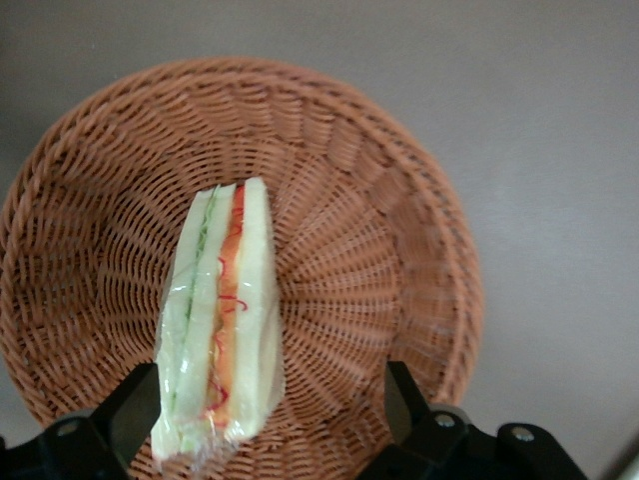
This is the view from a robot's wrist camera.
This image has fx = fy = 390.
> What's the distance to the basket at (399, 230) from the camera position?
A. 9.8 inches
B. 20.1 inches
A
> Are the camera and the sandwich at (221, 320) separated by more than 10 inches?
A. Yes
B. No
B
> If I'm looking through this camera, how far away is the spot at (335, 393)?
A. 11.1 inches
B. 18.8 inches
A
> The spot at (562, 138) vs the spot at (197, 438), which is nearer the lens?
A. the spot at (562, 138)
B. the spot at (197, 438)
B
> Depth estimate for the spot at (107, 456), please.
A. 3.7 inches
B. 7.0 inches
A
